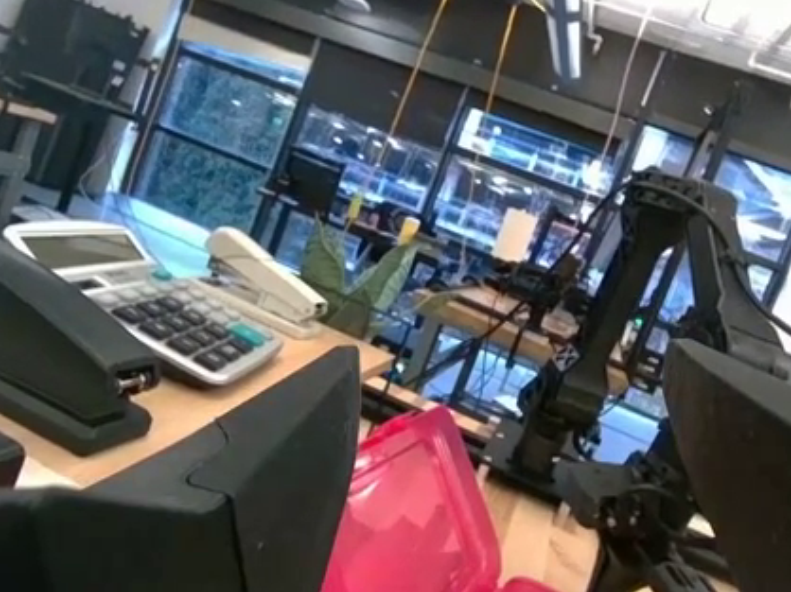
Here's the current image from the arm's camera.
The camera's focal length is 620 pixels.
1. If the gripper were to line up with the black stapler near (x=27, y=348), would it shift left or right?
left
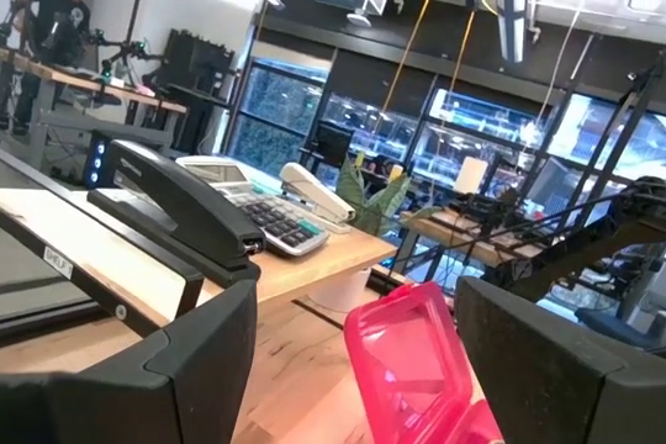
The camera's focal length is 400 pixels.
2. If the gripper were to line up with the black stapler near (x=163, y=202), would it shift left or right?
left
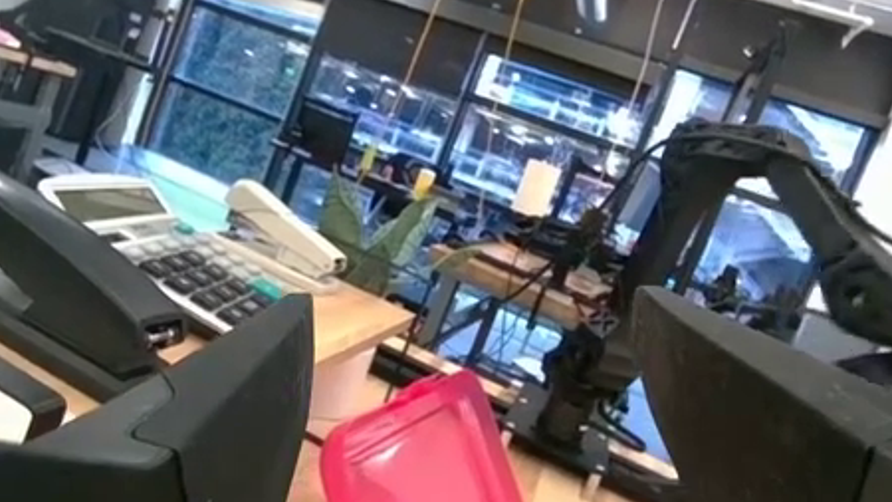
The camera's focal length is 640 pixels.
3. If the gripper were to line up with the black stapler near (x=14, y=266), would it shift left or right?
left
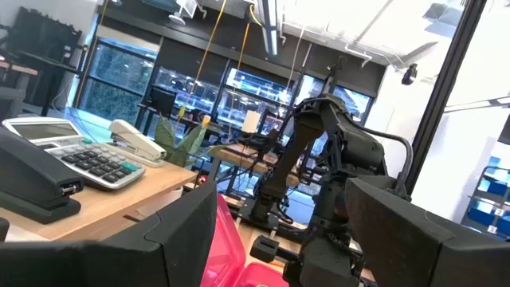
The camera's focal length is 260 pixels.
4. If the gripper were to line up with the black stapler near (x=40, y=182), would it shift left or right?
left
